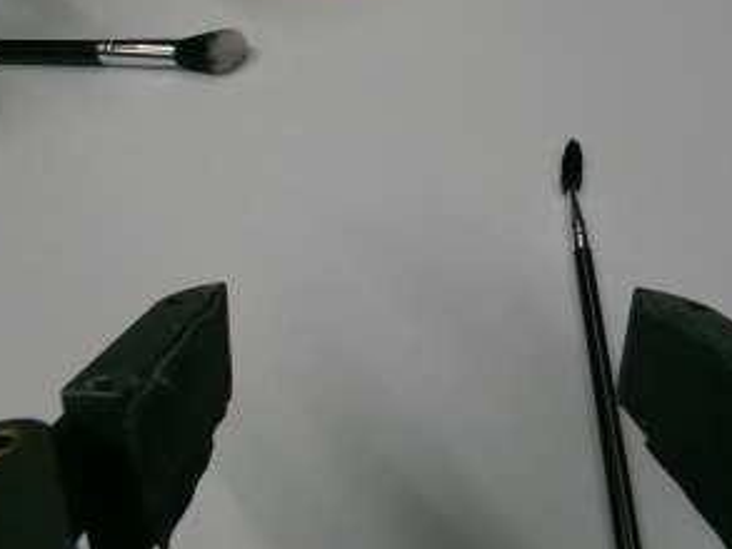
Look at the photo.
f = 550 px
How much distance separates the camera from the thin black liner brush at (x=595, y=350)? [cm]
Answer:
16.1 centimetres
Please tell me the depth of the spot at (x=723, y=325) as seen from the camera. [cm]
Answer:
8.0 centimetres
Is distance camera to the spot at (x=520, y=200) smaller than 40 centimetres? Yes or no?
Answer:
yes
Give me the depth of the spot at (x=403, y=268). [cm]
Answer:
19.0 centimetres
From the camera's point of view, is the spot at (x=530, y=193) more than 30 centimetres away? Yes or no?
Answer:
no
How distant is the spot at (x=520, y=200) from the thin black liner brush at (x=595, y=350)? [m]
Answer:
0.066 metres
